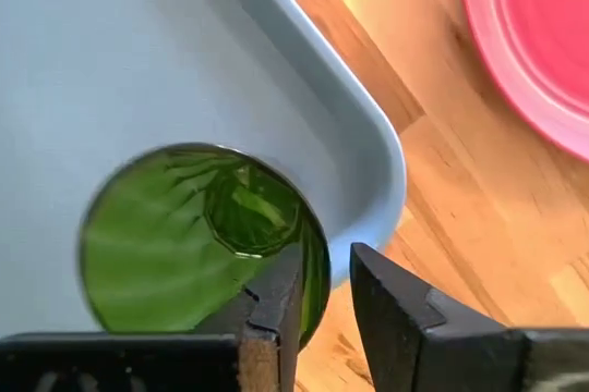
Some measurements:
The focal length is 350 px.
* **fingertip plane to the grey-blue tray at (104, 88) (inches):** 6
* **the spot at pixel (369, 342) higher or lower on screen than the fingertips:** lower
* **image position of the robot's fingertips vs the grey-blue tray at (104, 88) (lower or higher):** lower
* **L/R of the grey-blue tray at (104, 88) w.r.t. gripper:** left
